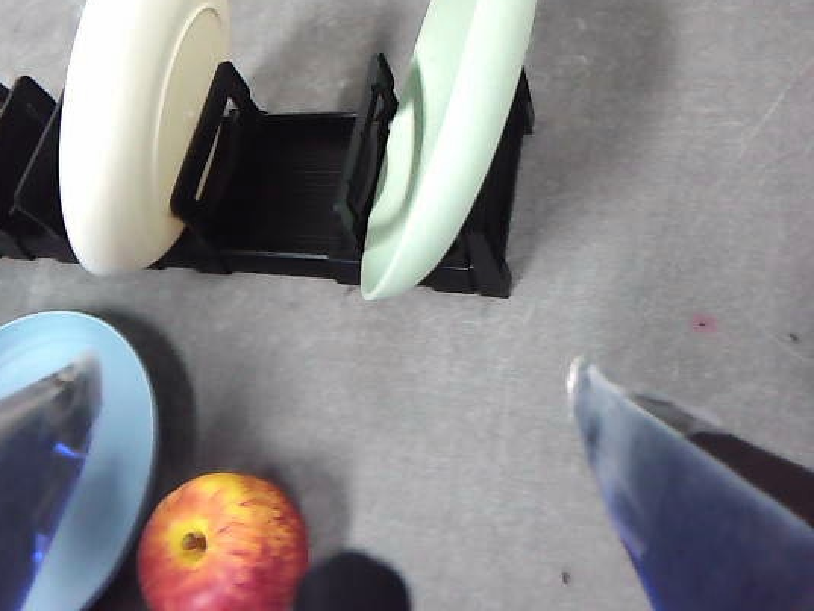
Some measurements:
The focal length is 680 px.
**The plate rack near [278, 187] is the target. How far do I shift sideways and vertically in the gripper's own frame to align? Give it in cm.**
left by 4, down by 6

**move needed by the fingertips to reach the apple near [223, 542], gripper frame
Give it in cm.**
left by 5, down by 15, forward by 11

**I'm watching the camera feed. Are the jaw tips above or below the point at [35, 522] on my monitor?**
above

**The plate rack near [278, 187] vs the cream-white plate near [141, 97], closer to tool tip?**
cream-white plate

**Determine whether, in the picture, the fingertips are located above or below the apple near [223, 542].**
above

